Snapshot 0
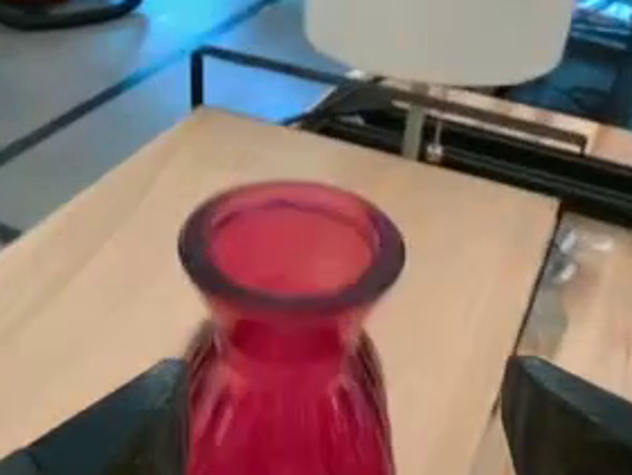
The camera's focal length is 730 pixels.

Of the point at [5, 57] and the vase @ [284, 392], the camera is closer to the vase @ [284, 392].
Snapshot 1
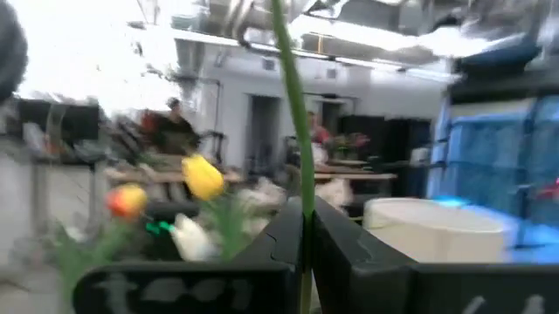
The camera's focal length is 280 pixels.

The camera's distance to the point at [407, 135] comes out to 423.3 centimetres.
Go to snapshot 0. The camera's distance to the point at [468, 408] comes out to 23.8 centimetres.
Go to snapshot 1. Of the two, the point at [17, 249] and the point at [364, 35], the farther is the point at [364, 35].
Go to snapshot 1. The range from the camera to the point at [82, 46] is 321.9 centimetres.
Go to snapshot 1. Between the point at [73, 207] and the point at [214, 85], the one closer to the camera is the point at [73, 207].
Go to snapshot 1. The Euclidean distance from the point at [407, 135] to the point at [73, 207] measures 436.5 centimetres.
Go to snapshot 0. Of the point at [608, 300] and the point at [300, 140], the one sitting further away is the point at [608, 300].
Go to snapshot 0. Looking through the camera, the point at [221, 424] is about 12.3 centimetres away.
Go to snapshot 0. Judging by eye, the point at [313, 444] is 12.4 centimetres from the camera.
